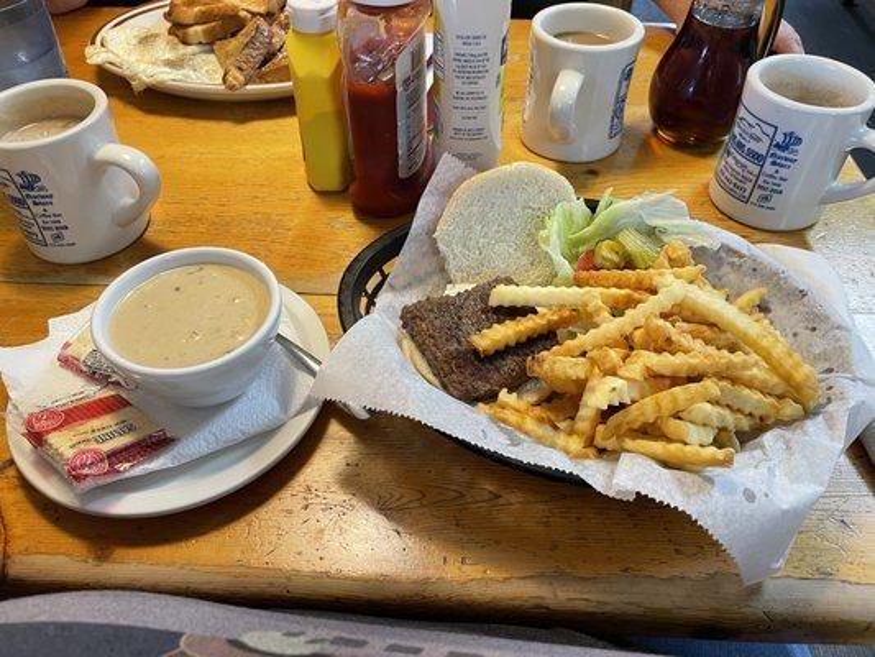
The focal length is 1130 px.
width of the sesame-free white bun? I need it in centimetres. A rough figure will do. -> 9
Width of the bowl of cream soup please. I need it in centimetres. A rough figure will do. -> 10
Estimate the distance between the camera and the beef patty. I need it in centimetres. A rough figure will do. -> 61
I'd like the real length of the white saucer plate @ <194, 472>, please. I need it in centimetres. A rough figure will do. -> 15
Which sits further from the lens, the white saucer plate @ <194, 472> or the sesame-free white bun? -> sesame-free white bun
the depth at the bowl of cream soup? I need it in centimetres. A rough figure will do. -> 59
distance camera the pile of french fries
I need it in centimetres. A rough figure will do. -> 56
